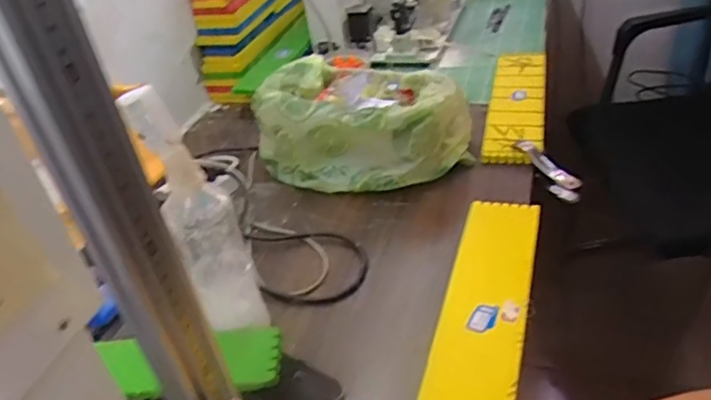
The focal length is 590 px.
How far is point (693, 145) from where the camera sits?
1.318m

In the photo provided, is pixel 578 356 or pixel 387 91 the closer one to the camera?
pixel 387 91

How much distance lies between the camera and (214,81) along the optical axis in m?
1.078

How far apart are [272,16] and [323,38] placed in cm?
10.4

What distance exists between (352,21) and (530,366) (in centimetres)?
82.7

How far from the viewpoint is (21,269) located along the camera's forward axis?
13.05 inches

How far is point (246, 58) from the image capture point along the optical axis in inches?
42.21

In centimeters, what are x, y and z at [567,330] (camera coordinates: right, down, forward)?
(55.3, 34.1, 152.9)

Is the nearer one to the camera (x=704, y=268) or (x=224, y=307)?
(x=224, y=307)

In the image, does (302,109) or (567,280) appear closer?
(302,109)

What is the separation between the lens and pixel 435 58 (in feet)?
3.612

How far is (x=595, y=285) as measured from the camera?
1.478 meters

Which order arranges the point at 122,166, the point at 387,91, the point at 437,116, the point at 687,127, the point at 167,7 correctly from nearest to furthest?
1. the point at 122,166
2. the point at 437,116
3. the point at 387,91
4. the point at 167,7
5. the point at 687,127

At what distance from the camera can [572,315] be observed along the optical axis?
4.999ft

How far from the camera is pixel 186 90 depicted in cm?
105.6

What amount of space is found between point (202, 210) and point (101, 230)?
227mm

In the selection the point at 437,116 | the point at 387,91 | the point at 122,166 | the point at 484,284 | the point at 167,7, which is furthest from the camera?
the point at 167,7

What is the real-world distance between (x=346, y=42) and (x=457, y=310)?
680 mm

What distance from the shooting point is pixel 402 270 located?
660 millimetres

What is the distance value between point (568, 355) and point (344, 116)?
1.076 m

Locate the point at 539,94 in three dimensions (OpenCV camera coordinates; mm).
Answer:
(286, -163, 909)

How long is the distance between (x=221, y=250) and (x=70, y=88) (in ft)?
1.002

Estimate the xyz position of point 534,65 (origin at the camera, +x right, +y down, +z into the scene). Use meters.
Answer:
(0.301, -0.225, 0.982)
